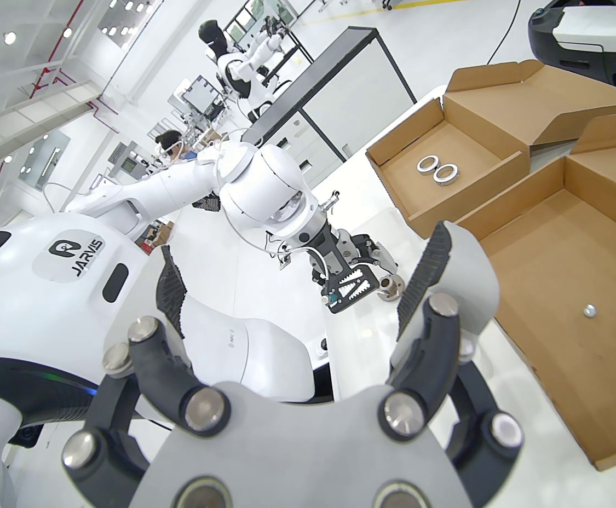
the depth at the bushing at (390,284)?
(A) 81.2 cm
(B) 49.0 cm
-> B
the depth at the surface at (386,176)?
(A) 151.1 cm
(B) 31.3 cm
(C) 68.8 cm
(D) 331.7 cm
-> C
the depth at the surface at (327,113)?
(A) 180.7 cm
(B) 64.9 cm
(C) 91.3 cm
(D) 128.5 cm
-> C
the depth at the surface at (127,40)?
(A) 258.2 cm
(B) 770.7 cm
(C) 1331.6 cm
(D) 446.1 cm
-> D
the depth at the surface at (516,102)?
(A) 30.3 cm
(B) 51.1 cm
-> B
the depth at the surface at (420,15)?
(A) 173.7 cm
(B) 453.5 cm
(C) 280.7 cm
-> C
